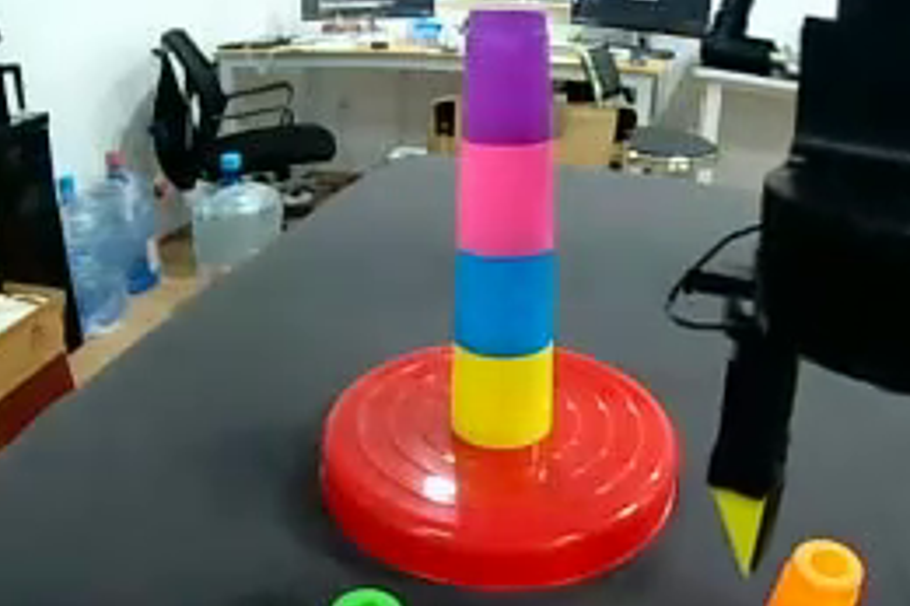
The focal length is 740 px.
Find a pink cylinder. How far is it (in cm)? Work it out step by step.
Position in the image: (505, 176)
Opposite edges: (507, 148), (507, 253)
Span in pixels = 253 - 148 = 105 px
Physical span ≈ 4.2 cm
Distance = focal length × physical span / span in pixels = 740 × 4.2 / 105 = 29.6 cm
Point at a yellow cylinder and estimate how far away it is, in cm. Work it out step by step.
Position in the image: (505, 397)
Opposite edges: (453, 397), (551, 397)
Span in pixels = 551 - 453 = 98 px
Physical span ≈ 4.4 cm
Distance = focal length × physical span / span in pixels = 740 × 4.4 / 98 = 33.2 cm
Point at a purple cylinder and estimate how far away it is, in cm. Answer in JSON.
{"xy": [512, 64], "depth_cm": 26.5}
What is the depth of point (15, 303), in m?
1.256
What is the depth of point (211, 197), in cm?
198.3
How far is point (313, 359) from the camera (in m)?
0.457
